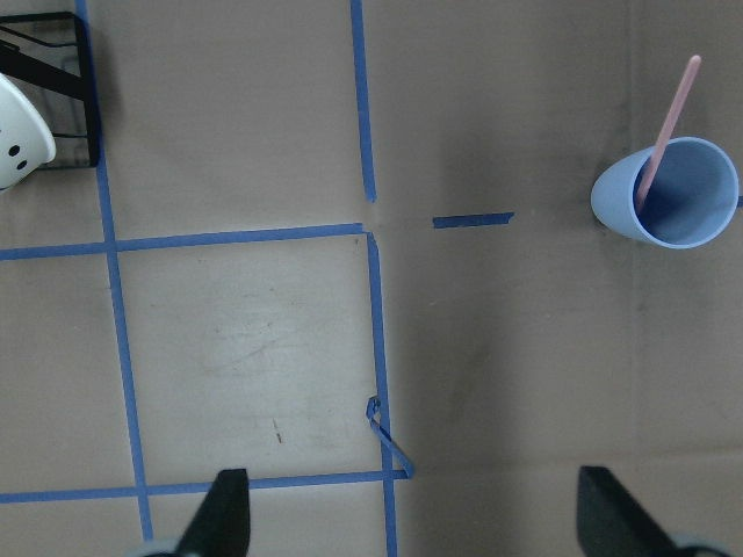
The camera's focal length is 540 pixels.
<question>In the wrist image, what vertical offset does the cup located at [692, 197] have from the end effector's pointing axis?
A. 94mm up
B. 94mm down</question>
<answer>A</answer>
<question>Please say if the cup located at [692, 197] is on the left or right of the tool.
A. right
B. left</question>
<answer>A</answer>
<question>In the direction the gripper is pointing, how far off is the cup located at [692, 197]?
A. 272mm
B. 405mm</question>
<answer>A</answer>
